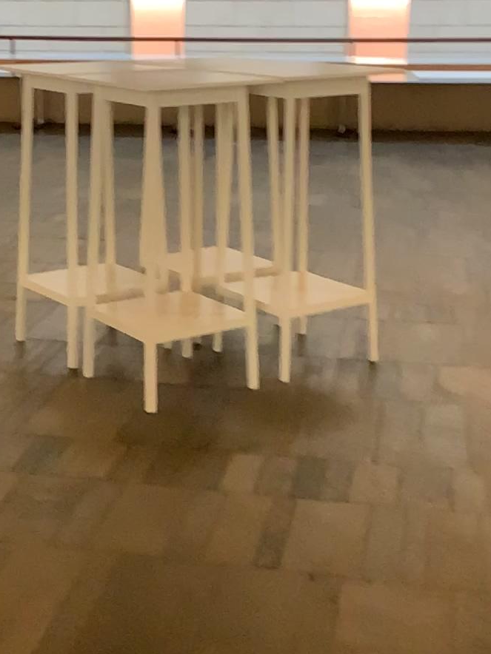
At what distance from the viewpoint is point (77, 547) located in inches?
128

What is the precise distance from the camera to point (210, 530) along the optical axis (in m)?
3.39

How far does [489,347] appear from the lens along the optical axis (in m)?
4.96

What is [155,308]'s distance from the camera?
4.42 m

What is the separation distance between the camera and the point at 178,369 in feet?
15.5

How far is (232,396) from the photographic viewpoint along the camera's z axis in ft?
14.6

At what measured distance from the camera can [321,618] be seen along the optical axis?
9.68ft
